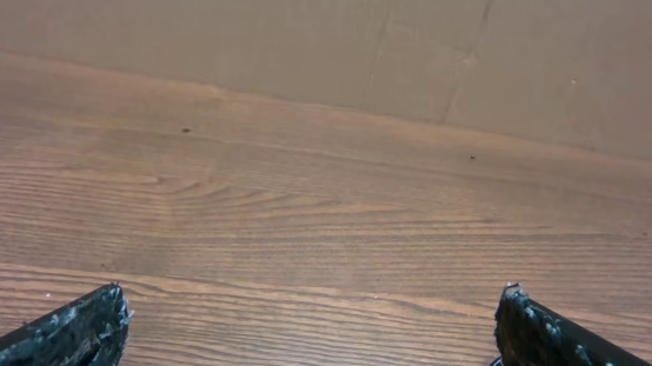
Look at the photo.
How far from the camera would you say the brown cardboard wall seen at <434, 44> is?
~580 millimetres.

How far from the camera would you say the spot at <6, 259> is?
~263 millimetres.

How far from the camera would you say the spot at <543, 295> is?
~355 millimetres.

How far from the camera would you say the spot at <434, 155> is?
~542 millimetres.

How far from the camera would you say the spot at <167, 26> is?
~528 millimetres.

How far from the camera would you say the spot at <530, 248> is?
~411 millimetres.

